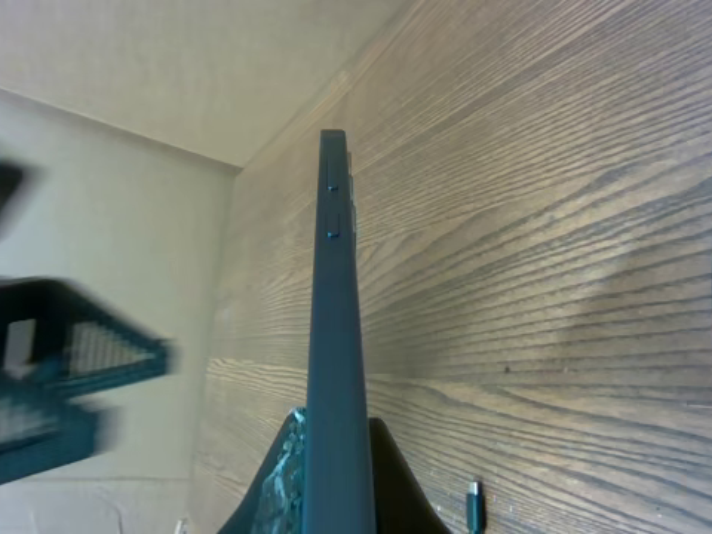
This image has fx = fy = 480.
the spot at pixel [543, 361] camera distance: 27.6 centimeters
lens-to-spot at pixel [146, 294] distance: 92.4 centimeters
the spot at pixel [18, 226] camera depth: 82.9 centimeters
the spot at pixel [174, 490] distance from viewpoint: 89.4 centimeters
